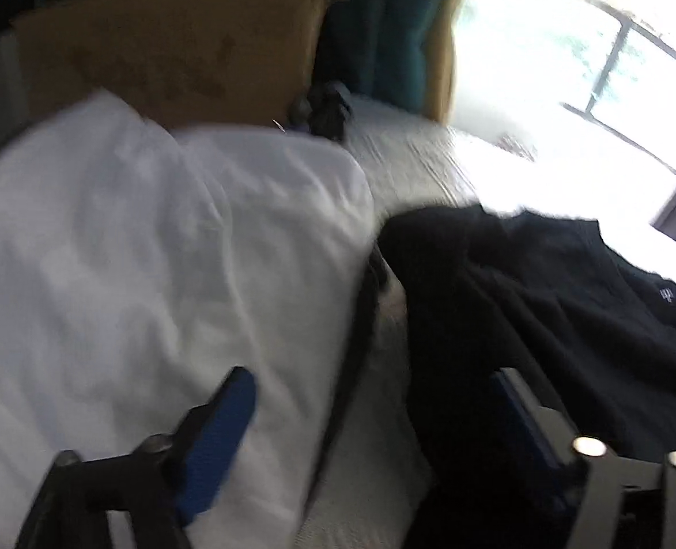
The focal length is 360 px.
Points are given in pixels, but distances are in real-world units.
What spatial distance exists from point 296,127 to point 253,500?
224 millimetres

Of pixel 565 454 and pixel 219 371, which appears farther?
pixel 219 371

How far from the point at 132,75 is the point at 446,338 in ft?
0.883

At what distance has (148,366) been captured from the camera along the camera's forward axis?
0.112 metres

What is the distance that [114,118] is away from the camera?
0.577ft

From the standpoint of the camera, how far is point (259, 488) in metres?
0.100

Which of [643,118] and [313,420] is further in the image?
[643,118]

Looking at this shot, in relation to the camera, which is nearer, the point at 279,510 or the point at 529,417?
the point at 529,417

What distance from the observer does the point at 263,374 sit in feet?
0.408

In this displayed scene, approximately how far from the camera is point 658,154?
127.1 cm

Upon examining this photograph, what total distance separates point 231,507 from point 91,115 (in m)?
0.228

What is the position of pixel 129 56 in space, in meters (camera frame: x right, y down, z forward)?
(-0.155, -0.156, 0.189)

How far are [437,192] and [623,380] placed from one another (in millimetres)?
186

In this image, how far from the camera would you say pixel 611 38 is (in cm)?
100.4

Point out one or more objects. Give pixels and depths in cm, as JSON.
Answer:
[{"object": "black T-shirt", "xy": [597, 337], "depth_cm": 16.4}, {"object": "white pillow", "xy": [136, 267], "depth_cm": 13.9}, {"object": "dark strap", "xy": [358, 337], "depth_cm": 15.1}, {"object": "white textured bedspread", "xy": [355, 527], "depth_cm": 11.0}, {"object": "cardboard box", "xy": [170, 48], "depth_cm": 19.2}]

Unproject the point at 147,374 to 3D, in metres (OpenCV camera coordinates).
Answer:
(-0.069, 0.035, 0.110)

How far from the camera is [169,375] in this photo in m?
0.111

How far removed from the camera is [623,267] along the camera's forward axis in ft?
0.721
